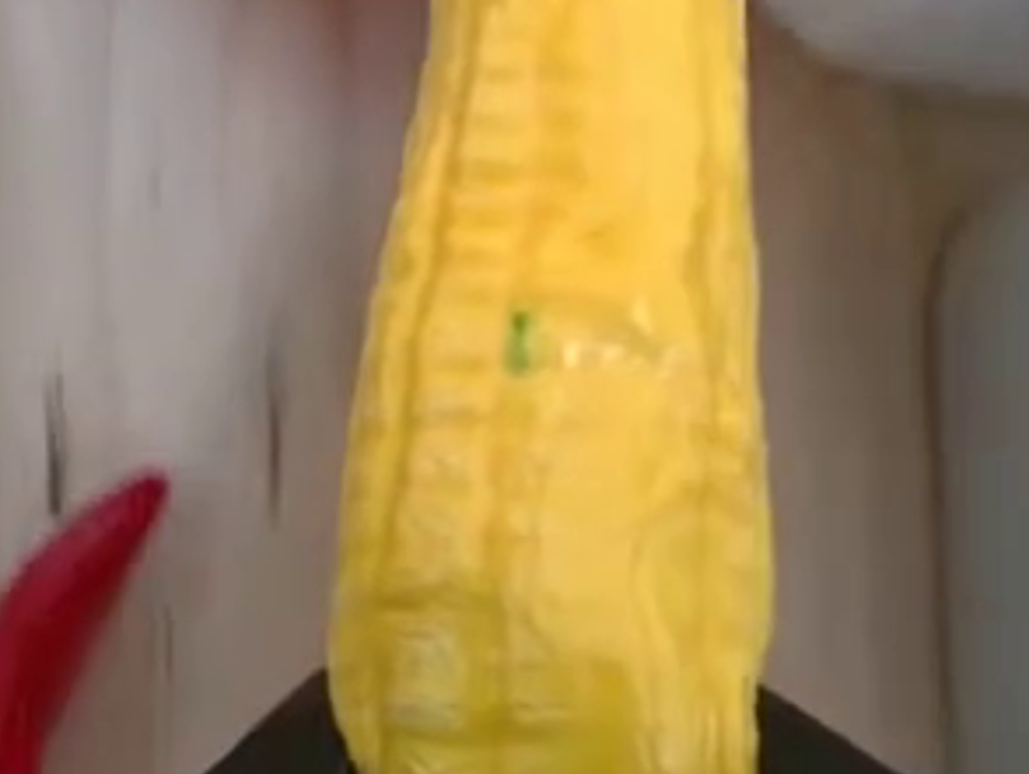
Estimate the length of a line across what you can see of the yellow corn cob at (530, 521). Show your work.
True span ≈ 3.3 cm
Edge pixels: (341, 521), (768, 521)
Span in pixels = 768 - 341 = 427 px
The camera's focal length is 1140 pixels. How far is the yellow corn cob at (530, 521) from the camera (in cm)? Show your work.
Depth = focal length * true span / span in pixels = 1140 * 3.3 / 427 = 8.8 cm
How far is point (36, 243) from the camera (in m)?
0.138
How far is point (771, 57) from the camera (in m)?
0.165
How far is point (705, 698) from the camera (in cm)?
8.2
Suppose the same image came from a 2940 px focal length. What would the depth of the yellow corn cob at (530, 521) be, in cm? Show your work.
Depth = focal length * true span / span in pixels = 2940 * 3.3 / 427 = 22.7 cm
